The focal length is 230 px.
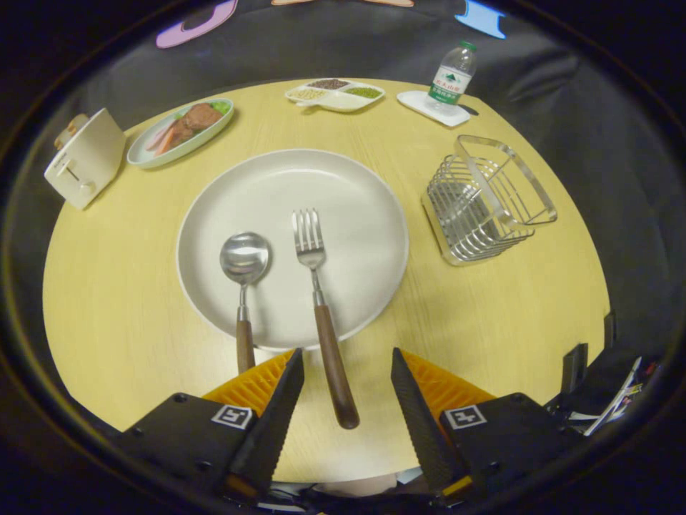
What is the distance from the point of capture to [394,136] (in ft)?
0.990

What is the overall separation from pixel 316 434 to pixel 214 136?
44.8 centimetres

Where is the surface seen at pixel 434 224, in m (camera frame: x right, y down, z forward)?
(0.091, -0.038, 0.221)

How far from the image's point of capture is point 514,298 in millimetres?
205

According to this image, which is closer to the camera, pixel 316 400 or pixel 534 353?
pixel 316 400

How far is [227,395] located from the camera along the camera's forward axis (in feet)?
0.264

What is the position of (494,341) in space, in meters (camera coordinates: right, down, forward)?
(0.149, 0.095, 0.183)

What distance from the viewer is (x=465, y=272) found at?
0.213 m

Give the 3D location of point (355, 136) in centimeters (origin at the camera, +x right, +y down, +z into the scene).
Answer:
(1.5, -19.8, 29.2)

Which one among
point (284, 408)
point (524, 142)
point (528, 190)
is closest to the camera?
point (284, 408)

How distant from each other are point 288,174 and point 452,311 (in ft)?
0.752

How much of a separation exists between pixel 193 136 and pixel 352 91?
305mm

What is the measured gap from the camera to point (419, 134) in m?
0.315

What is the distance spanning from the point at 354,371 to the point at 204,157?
1.141 feet

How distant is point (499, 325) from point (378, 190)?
7.79 inches

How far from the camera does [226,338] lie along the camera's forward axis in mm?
172

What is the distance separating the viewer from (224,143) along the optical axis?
0.272 m

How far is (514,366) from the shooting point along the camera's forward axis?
0.171 m

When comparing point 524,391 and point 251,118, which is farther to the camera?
point 251,118

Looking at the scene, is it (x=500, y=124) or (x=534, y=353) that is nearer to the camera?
(x=534, y=353)

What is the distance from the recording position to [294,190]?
0.227 meters

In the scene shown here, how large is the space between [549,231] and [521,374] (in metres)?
0.249

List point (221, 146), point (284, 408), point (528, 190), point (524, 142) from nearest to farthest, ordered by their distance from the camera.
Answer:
1. point (284, 408)
2. point (221, 146)
3. point (528, 190)
4. point (524, 142)
